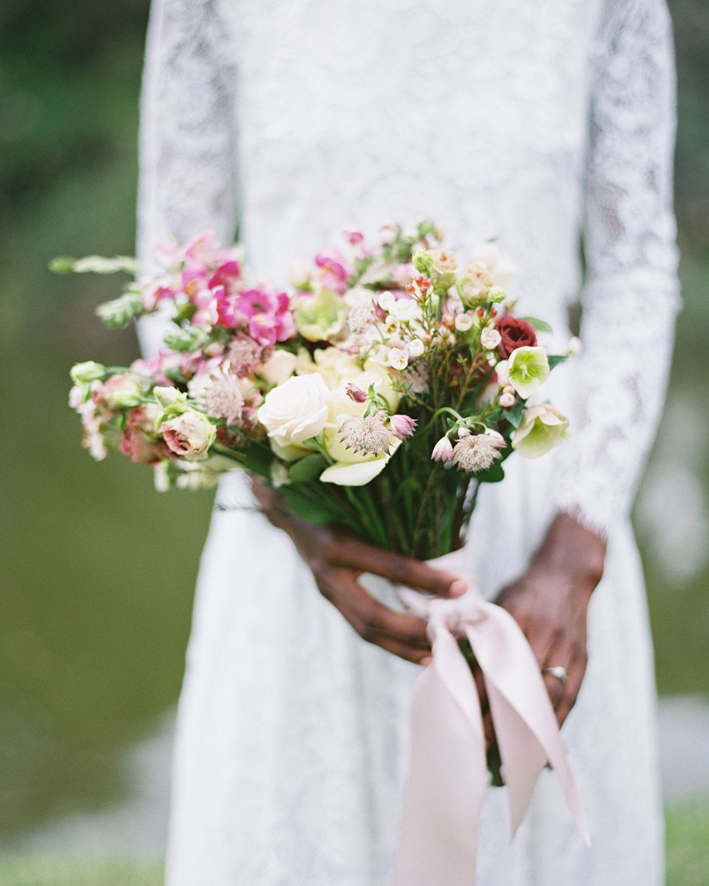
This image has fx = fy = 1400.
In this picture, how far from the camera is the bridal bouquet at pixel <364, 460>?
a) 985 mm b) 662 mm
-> a) 985 mm
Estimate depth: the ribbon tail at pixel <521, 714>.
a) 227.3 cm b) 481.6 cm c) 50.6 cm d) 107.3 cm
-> d) 107.3 cm
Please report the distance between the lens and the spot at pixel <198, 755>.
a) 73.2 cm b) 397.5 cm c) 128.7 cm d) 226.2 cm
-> c) 128.7 cm
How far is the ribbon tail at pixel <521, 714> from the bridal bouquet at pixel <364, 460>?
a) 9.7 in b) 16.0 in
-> a) 9.7 in
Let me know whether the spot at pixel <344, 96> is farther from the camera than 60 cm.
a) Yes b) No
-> a) Yes
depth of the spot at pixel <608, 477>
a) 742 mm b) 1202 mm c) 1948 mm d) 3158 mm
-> b) 1202 mm
